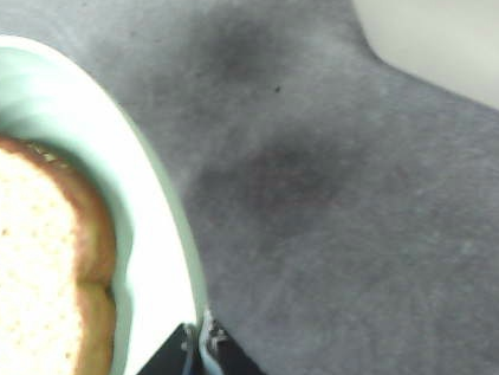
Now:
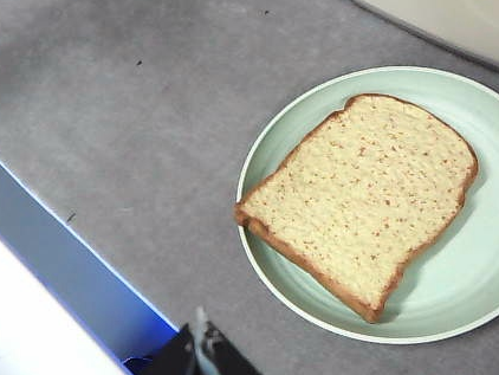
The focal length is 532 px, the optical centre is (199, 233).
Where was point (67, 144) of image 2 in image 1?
hidden
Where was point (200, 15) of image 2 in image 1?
[195, 103]
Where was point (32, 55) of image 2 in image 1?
hidden
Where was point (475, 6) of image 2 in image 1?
out of view
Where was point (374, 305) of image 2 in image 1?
out of view
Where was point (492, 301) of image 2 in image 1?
out of view
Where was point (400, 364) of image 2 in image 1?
out of view
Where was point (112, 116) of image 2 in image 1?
hidden
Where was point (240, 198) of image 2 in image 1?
out of view
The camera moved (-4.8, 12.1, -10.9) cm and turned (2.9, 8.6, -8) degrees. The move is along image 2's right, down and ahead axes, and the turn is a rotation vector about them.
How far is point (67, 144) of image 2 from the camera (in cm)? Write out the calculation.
In image 1: hidden, so can't triangulate
Estimated depth ~ 47.0 cm
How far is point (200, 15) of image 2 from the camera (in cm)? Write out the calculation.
In image 1: (195, 103)
Lens distortion: small
With the camera's turn undone = (195, 103) rotated by (-2.9, -8.6, 8) degrees = (132, 125)
Shift in y = 125 - 15 = 110 px
Pixels from centre = 125 - 233 = -108 px
Depth = (focal length * move down - pixels from centre * move ahead) / shift = (532 * 12.1 - (-108) * (-10.9)) / 110 = (6437.2 - 1177.2) / 110 = 5260 / 110 = 47.8 cm
